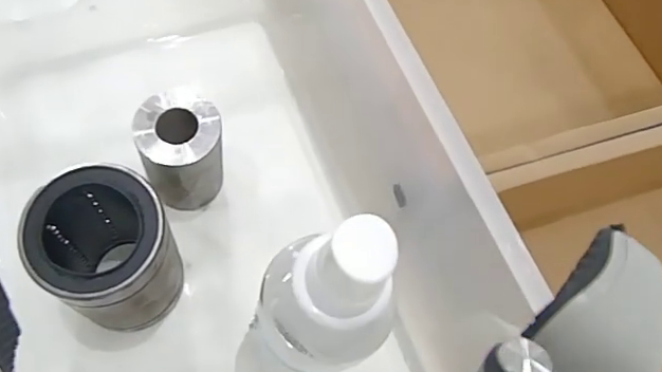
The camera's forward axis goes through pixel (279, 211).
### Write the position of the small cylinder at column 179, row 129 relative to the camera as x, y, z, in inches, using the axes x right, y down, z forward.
(-1.6, -1.4, 8.8)

